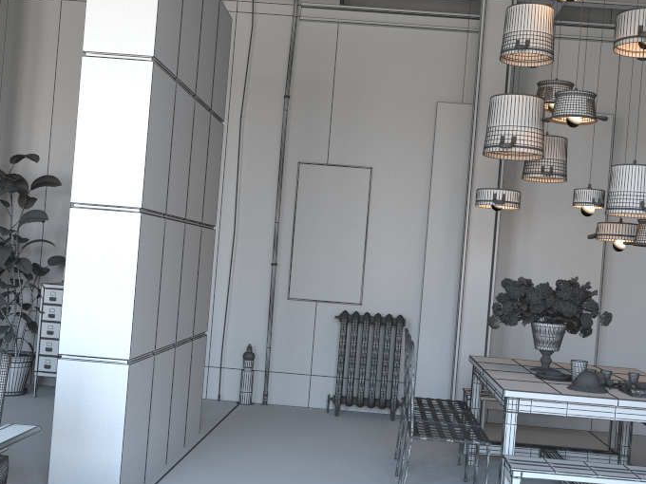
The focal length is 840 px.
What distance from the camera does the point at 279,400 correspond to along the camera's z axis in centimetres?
812

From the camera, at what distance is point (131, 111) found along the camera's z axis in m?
4.60

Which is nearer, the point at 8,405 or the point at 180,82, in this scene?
the point at 180,82

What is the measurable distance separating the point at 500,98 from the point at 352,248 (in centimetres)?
286

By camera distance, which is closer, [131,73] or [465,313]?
[131,73]

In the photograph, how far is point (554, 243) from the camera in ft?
25.6

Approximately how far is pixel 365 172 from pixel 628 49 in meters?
2.98

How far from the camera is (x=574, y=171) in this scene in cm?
782

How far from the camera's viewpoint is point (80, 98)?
4620 mm

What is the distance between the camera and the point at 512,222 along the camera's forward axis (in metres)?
7.85

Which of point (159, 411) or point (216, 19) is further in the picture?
point (216, 19)

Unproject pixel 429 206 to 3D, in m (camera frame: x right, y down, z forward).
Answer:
(1.01, -0.33, 7.91)

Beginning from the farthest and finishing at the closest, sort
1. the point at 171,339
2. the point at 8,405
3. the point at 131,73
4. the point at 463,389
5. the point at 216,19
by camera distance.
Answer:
the point at 8,405, the point at 463,389, the point at 216,19, the point at 171,339, the point at 131,73

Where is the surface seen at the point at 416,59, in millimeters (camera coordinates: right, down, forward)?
(904, -1760, 8130)

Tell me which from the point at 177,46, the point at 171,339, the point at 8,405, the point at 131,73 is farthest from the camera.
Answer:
the point at 8,405

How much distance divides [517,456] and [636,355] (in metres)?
4.12

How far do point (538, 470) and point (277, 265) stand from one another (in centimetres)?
449

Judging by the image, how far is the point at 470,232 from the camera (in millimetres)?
7424

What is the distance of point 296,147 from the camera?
819cm

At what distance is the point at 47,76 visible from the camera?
27.5 ft

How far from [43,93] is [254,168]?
2193 millimetres

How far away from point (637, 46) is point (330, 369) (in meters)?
4.07

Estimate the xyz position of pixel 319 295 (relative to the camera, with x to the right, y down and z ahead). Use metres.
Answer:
(-0.03, 0.52, 8.12)
